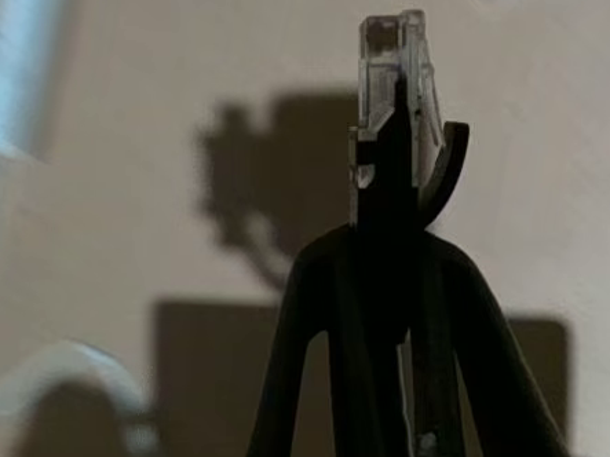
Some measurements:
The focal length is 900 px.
How far from the camera would you say pixel (102,112) is?
271 millimetres, roughly.
Camera distance of pixel (41,391)?
271 millimetres from the camera.
How far is pixel (80,437) from me, looking through this camera?
Somewhere near 266 millimetres.
Estimate the distance that separates pixel (11,103) and pixel (238,295).
About 96 millimetres, straight-line.
Tell me the distance between the camera and pixel (68,317).
Pixel (68,317) sits about 271 millimetres away.
camera to pixel (11,103) distance pls
It's roughly 279 millimetres from the lens.
Please estimate how far pixel (102,112) lies from pixel (68,317).
63 millimetres
So is pixel (311,40) further from the camera than 410 millimetres, would you say?
no
